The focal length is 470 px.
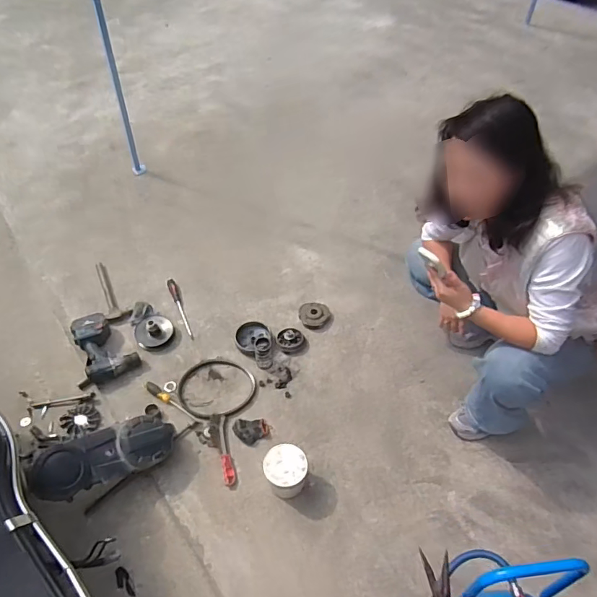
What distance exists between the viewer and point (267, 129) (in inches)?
91.64

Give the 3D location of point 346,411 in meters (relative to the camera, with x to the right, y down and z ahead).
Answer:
(0.147, 0.347, 1.389)

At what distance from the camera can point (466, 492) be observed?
4.043 ft

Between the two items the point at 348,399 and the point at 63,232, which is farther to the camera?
the point at 63,232

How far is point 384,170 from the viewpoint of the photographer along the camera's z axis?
1976mm

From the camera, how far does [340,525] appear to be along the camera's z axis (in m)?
1.185

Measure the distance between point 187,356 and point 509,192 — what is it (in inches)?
40.76

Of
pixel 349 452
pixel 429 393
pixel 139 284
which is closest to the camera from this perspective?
pixel 349 452

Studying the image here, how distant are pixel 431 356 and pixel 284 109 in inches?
59.63

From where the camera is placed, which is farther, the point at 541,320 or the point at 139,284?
the point at 139,284

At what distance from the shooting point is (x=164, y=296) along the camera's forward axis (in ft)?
5.413

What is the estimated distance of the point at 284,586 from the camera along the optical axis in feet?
3.613

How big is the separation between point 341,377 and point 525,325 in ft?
1.949

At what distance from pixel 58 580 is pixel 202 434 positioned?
528 millimetres

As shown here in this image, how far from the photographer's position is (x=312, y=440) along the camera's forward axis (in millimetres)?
1336

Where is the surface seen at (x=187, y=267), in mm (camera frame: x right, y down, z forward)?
(-416, -111, 1749)

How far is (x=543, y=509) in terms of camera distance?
1.222 m

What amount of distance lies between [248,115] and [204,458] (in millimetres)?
1751

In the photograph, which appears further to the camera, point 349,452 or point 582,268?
point 349,452

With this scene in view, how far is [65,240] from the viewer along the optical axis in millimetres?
1763

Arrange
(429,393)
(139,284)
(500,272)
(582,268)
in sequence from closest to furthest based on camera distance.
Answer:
(582,268), (500,272), (429,393), (139,284)

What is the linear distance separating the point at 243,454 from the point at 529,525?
79.3 cm

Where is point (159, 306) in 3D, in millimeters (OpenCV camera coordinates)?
(-484, 32, 1617)
